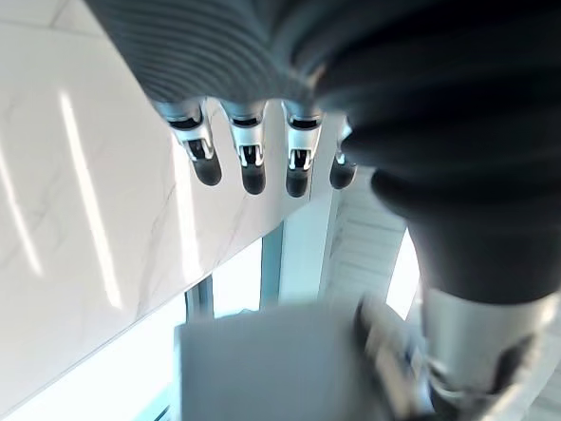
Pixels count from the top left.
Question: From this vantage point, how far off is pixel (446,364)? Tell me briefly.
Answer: Roughly 95 mm.

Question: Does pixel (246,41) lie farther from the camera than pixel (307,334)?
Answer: no

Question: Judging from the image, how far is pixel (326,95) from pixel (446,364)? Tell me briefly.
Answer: Around 97 mm, point to point.

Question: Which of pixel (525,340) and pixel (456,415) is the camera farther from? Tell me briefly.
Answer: Pixel (456,415).

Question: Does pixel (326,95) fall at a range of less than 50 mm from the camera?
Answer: no

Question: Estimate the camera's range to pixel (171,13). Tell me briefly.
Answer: 69 mm, roughly.

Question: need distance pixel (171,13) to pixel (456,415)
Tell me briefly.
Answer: Somewhere around 173 mm.

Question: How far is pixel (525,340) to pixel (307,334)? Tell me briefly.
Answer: About 153 mm, straight-line.

